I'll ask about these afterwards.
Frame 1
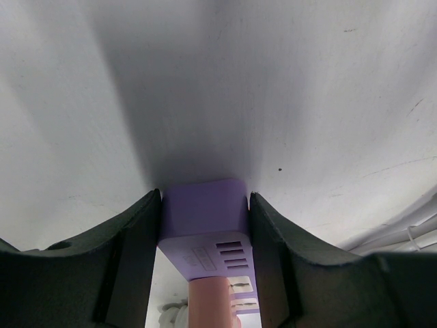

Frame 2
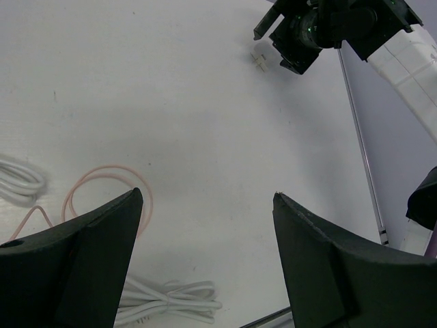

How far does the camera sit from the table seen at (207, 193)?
18.2 inches
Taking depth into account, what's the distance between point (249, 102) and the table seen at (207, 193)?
8.7 inches
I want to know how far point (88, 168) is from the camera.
14.7 inches
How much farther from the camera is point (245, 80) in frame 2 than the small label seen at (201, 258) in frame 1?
16.6 inches
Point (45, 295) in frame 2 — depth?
2.7 inches
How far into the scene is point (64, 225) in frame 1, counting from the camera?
6.7 inches
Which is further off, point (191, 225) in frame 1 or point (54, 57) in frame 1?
point (191, 225) in frame 1
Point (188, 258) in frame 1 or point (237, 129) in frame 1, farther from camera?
point (188, 258) in frame 1
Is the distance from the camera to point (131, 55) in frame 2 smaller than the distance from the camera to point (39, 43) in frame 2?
no
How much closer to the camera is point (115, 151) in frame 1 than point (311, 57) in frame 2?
15.1 inches
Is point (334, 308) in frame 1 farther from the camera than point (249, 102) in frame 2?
no
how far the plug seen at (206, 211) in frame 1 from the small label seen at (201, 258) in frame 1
1.2 inches
